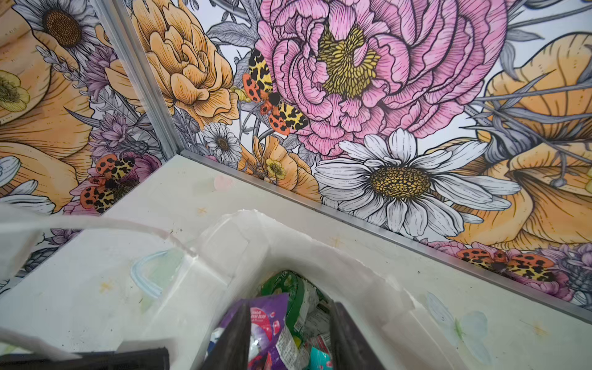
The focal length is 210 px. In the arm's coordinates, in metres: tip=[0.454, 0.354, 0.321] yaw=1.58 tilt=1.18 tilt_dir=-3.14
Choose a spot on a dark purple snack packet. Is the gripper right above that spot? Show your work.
Dark purple snack packet: at (269, 320)
Going straight down, the gripper lands at: (283, 366)
Gap right in the image: about -0.013 m
Gap up in the image: about 0.013 m
Image right, in the arm's axes = (cos(yaw), sin(yaw)) = (cos(1.58), sin(1.58)) = (-0.009, 1.000)
Image up, in the arm's axes = (-sin(yaw), cos(yaw)) = (-1.000, -0.009)
Move = gap right * image right + gap up * image up = -0.013 * (-0.009, 1.000) + 0.013 * (-1.000, -0.009) = (-0.013, -0.013) m
Target = tip + move = (0.454, 0.354) + (-0.013, -0.013) = (0.441, 0.341) m
Length of the move = sqrt((-0.013)^2 + (-0.013)^2) = 0.018 m
Lined up (within 0.02 m)? 0.018 < 0.02, so yes
